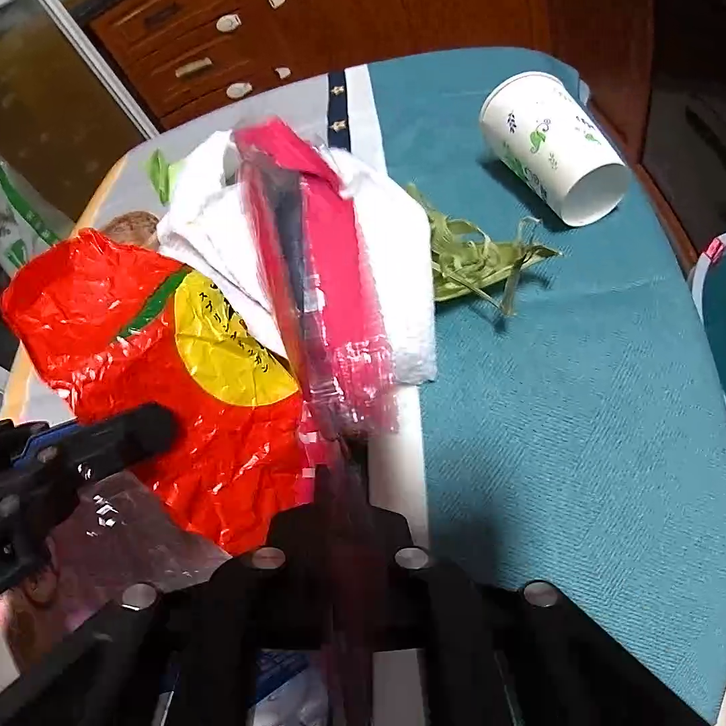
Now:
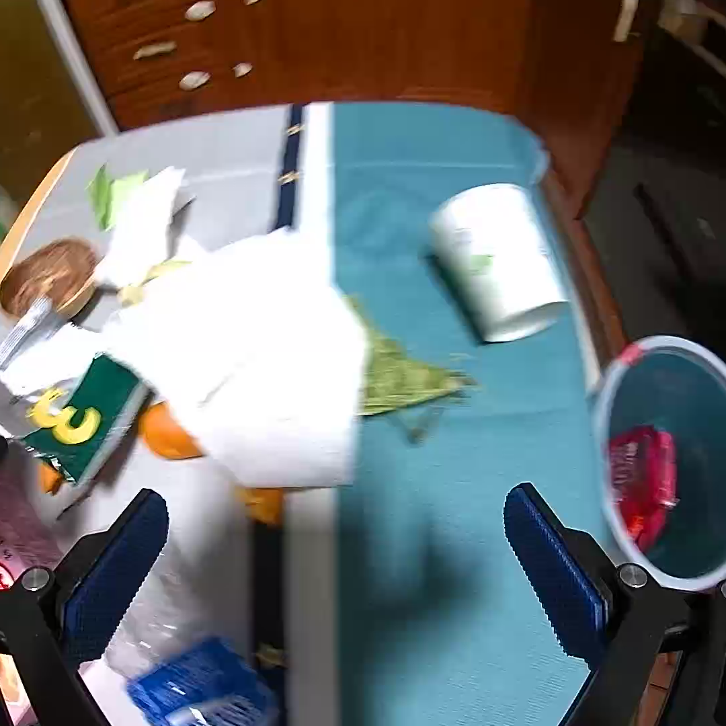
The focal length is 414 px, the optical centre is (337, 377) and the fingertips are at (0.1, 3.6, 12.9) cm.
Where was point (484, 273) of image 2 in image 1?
[541, 149]
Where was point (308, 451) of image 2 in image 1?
[388, 336]
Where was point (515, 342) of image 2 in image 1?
[592, 223]
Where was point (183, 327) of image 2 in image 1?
[242, 229]
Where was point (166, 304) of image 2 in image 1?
[225, 215]
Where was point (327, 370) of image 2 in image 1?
[393, 249]
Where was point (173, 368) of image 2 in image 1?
[238, 272]
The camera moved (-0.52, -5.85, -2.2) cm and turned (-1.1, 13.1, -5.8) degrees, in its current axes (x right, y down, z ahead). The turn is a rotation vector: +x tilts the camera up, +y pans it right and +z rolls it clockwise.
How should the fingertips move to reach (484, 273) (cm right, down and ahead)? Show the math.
In image 1: (541, 149)
Lens distortion: too large to triangulate
Estimated depth ≈ 22.4 cm
Right of the camera ≈ 8.5 cm
Down from the camera ≈ -6.0 cm
From the fingertips = (right, down, depth) - fingertips = (8.5, -6.0, 22.4) - (0.1, 3.6, 12.9) = (8.4, -9.6, 9.5) cm
Is that point where the fingertips would close? no
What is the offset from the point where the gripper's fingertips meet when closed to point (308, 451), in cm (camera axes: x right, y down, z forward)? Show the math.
In image 1: (388, 336)
Lens distortion: small
Corrected for the turn = (388, 336) rotated by (1.1, -13.1, 5.8) degrees = (297, 329)
Parallax in y = 329 - 451 = -122 px
Pixels from centre = 329 - 377 = -48 px
Depth = (focal length * move down - pixels from centre * move ahead) / parallax = (414 * (-5.85) - (-48) * (-2.2)) / (-122) = (-2421.9 - 105.6) / (-122) = -2527.5 / (-122) = 20.7 cm
Right of the camera = (x - centre x) * depth / focal length = (308 - 337) * 20.7 / 414 = -1.4 cm
Down from the camera = (y - centre y) * depth / focal length = (451 - 377) * 20.7 / 414 = 3.7 cm
From the fingertips = (right, down, depth) - fingertips = (-1.4, 3.7, 20.7) - (0.1, 3.6, 12.9) = (-1.5, 0.1, 7.8) cm
Is that point where the fingertips would close? no
